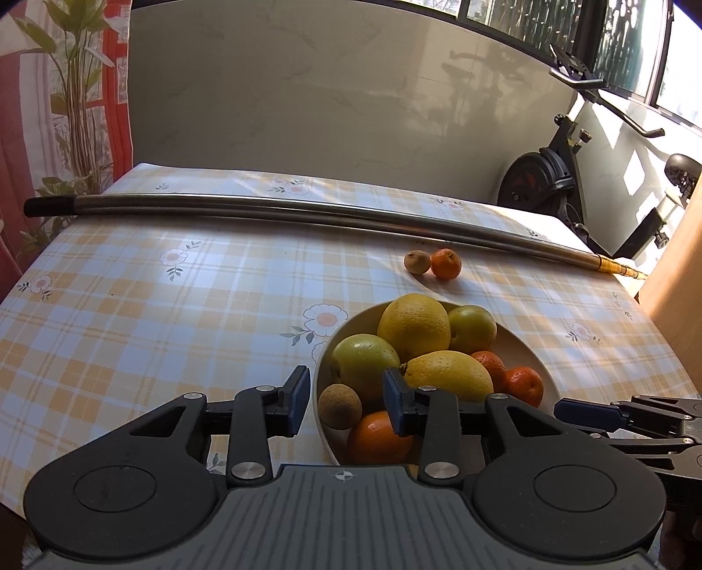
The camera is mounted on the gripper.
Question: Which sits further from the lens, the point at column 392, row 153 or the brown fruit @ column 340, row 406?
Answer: point at column 392, row 153

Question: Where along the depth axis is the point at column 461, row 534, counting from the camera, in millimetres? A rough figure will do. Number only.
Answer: 42

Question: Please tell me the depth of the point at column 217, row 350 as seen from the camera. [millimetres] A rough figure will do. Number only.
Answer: 235

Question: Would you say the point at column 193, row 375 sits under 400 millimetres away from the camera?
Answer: Yes

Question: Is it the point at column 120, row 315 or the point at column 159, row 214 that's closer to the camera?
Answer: point at column 120, row 315

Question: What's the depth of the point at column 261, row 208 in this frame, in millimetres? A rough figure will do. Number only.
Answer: 374

